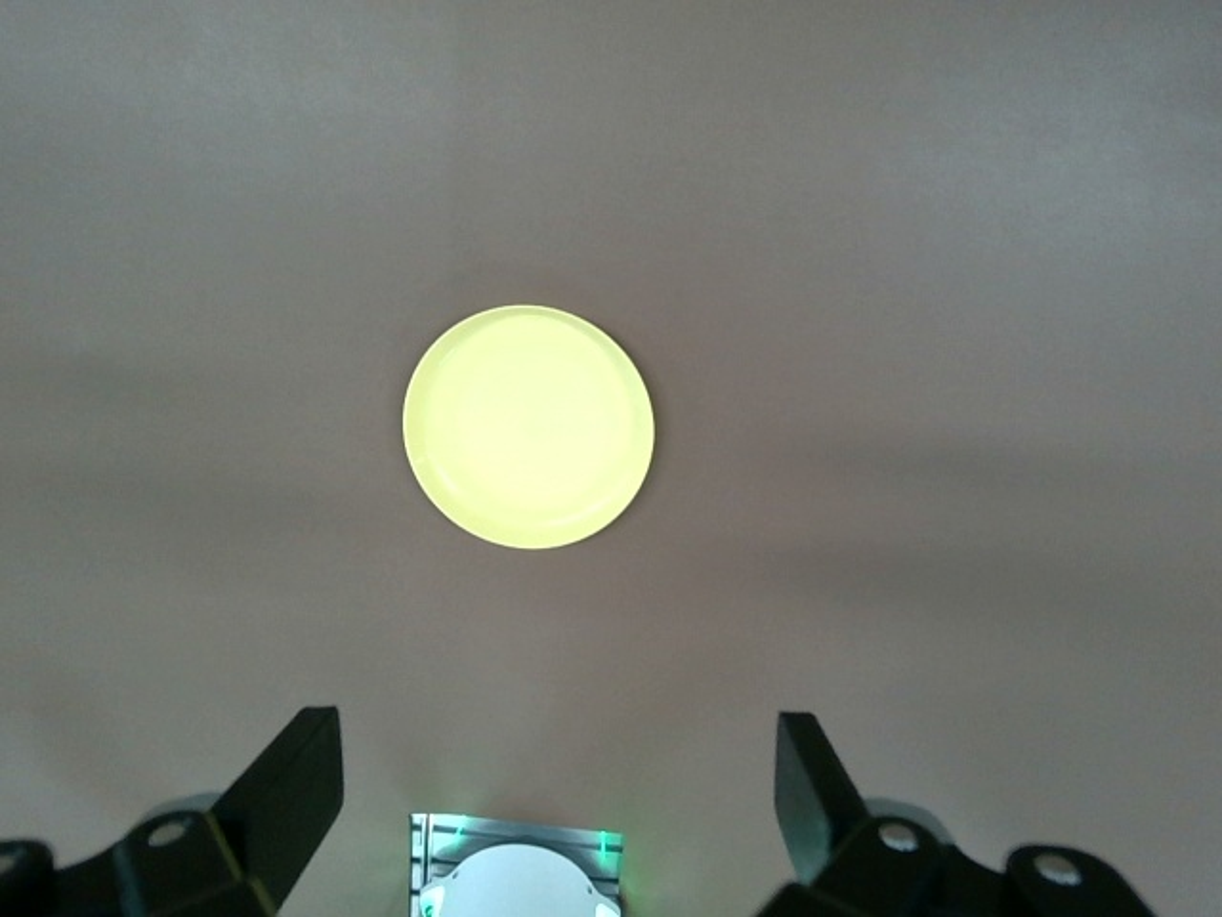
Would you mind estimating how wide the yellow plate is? 186 millimeters
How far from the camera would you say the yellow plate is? 556 millimeters
